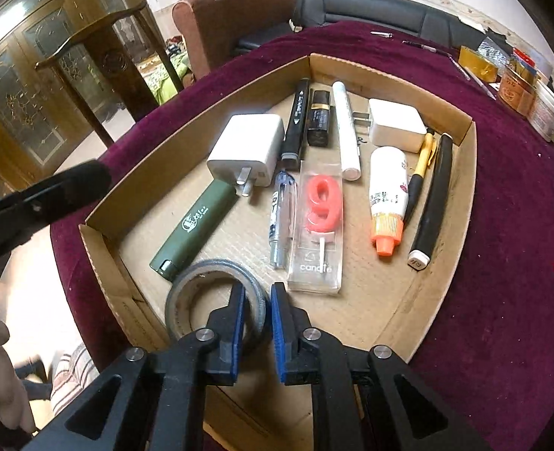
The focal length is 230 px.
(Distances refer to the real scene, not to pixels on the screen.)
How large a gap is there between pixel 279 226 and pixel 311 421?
0.117 m

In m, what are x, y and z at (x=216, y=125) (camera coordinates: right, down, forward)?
(-0.053, -0.090, 0.190)

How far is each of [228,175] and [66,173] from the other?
0.365 feet

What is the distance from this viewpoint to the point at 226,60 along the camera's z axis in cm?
107.3

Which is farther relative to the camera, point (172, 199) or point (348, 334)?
point (172, 199)

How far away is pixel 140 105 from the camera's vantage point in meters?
0.626

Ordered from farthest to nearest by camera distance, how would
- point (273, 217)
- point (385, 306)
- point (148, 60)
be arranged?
point (148, 60), point (273, 217), point (385, 306)

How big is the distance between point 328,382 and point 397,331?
0.069 m

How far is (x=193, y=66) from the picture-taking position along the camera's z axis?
1.071m

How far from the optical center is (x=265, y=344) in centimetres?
11.5

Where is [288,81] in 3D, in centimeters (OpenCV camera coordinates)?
(1.7, -16.2, 22.5)

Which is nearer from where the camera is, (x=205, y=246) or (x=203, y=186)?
(x=205, y=246)

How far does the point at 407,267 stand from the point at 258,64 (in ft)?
1.084

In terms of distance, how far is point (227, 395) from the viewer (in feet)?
0.334

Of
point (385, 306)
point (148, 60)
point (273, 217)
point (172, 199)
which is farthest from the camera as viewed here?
point (148, 60)

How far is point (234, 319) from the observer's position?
8.1 cm

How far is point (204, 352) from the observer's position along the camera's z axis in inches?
2.64

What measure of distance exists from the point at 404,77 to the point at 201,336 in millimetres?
382

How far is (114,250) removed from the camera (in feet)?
0.490

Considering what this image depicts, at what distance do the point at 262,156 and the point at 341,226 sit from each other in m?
0.068

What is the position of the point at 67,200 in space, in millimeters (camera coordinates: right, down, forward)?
(-83, -11, 64)

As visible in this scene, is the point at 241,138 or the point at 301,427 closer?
the point at 301,427

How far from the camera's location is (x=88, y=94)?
1701mm
